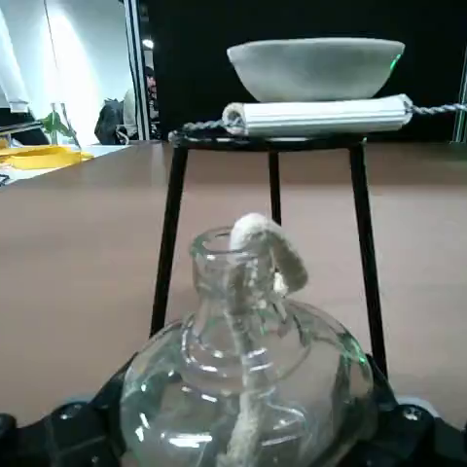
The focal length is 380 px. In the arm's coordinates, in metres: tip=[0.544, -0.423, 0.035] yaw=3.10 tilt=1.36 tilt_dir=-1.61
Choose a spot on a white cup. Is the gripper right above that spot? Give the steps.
White cup: at (316, 69)
Spot straight below the gripper: (255, 361)
Offset right in the image ≈ 0.024 m
Offset up in the image ≈ 0.003 m
Image right, in the arm's axes = (cos(yaw), sin(yaw)) = (cos(3.10), sin(3.10)) = (-0.999, 0.042)
Image up, in the arm's axes = (-sin(yaw), cos(yaw)) = (-0.042, -0.999)
Move = offset right · image right + offset up · image up = 0.024 · (-0.999, 0.042) + 0.003 · (-0.042, -0.999) = (-0.024, -0.002) m
Goal = tip + move = (0.544, -0.423) + (-0.024, -0.002) = (0.520, -0.425) m
Distance to move = √((-0.024)² + (-0.002)²) = 0.024 m
Lined up (within 0.02 m)? 0.024 ≥ 0.02, so no
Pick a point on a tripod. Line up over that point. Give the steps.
Tripod: at (367, 242)
Spot straight below the gripper: (255, 361)
Offset right in the image ≈ 0.046 m
Offset up in the image ≈ 0.010 m
Image right, in the arm's axes = (cos(yaw), sin(yaw)) = (cos(3.10), sin(3.10)) = (-0.999, 0.042)
Image up, in the arm's axes = (-sin(yaw), cos(yaw)) = (-0.042, -0.999)
Move = offset right · image right + offset up · image up = 0.046 · (-0.999, 0.042) + 0.010 · (-0.042, -0.999) = (-0.046, -0.008) m
Goal = tip + move = (0.544, -0.423) + (-0.046, -0.008) = (0.498, -0.431) m
Distance to move = √((-0.046)² + (-0.008)²) = 0.047 m
Lined up already (within 0.02 m)? 0.047 ≥ 0.02, so no
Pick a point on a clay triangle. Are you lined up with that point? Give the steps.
Clay triangle: at (323, 118)
Spot straight below the gripper: (255, 361)
Offset right in the image ≈ 0.026 m
Offset up in the image ≈ 0.003 m
Image right, in the arm's axes = (cos(yaw), sin(yaw)) = (cos(3.10), sin(3.10)) = (-0.999, 0.042)
Image up, in the arm's axes = (-sin(yaw), cos(yaw)) = (-0.042, -0.999)
Move = offset right · image right + offset up · image up = 0.026 · (-0.999, 0.042) + 0.003 · (-0.042, -0.999) = (-0.026, -0.002) m
Goal = tip + move = (0.544, -0.423) + (-0.026, -0.002) = (0.518, -0.425) m
Distance to move = √((-0.026)² + (-0.002)²) = 0.026 m
Lined up (within 0.02 m)? 0.026 ≥ 0.02, so no
